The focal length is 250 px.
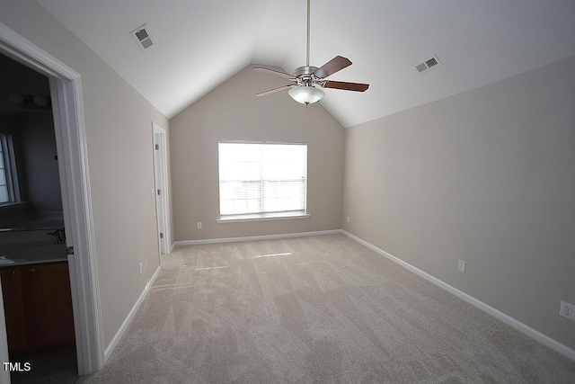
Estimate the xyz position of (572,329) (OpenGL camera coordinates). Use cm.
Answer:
(218, -105, -189)

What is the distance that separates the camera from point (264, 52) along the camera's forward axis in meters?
4.05

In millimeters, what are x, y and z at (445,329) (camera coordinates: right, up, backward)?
(1416, -1235, -2221)

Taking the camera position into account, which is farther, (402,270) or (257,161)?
(257,161)

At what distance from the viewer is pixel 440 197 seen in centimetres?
302

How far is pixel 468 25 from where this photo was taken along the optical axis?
6.73ft

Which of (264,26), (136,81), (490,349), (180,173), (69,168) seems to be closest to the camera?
(69,168)

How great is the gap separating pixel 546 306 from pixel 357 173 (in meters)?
3.09

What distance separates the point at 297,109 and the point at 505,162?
3325 millimetres

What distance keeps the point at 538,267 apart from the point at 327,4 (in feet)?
10.3

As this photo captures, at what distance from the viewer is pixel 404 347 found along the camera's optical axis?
6.57ft

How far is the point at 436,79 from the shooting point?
2725mm

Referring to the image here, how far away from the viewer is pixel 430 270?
3.18m

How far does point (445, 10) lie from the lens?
2.04 meters

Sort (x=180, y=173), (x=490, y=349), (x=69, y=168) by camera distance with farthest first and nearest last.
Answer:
(x=180, y=173)
(x=490, y=349)
(x=69, y=168)

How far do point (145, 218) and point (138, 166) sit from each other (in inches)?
24.4

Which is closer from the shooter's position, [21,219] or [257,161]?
[21,219]

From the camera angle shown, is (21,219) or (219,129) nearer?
(21,219)

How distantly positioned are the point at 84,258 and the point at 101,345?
683 mm

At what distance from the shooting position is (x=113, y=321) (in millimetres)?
2006

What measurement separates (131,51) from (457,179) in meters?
3.43

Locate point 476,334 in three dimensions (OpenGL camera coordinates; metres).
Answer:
(1.66, -1.24, -2.17)

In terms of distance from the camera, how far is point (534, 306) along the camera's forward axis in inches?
84.1
